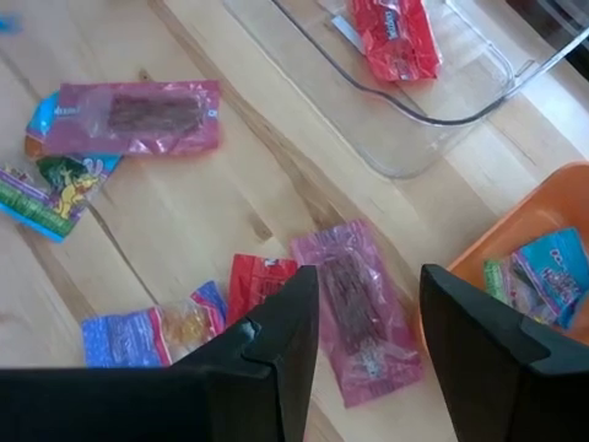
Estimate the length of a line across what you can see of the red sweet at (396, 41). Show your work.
Actual size ≈ 5.7 cm
Opposite edges: (361, 41), (435, 41)
Size in the image = 435 - 361 = 74 px
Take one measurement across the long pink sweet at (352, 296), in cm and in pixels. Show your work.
Actual size ≈ 11.0 cm
Opposite edges: (330, 229), (385, 394)
Size in the image = sqrt((385 - 330)^2 + (394 - 229)^2) = 174 px
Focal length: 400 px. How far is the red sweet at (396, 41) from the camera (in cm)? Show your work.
Distance = focal length * actual size / size in the image = 400 * 5.7 / 74 = 30.8 cm
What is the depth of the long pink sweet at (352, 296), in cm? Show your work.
Distance = focal length * actual size / size in the image = 400 * 11.0 / 174 = 25.3 cm
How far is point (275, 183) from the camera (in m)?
0.281
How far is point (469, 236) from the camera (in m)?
0.280
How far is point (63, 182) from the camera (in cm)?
26.5
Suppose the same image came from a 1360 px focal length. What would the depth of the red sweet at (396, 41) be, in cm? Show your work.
Distance = focal length * actual size / size in the image = 1360 * 5.7 / 74 = 104.8 cm
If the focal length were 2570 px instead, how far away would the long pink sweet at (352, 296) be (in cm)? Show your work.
Distance = focal length * actual size / size in the image = 2570 * 11.0 / 174 = 162.5 cm
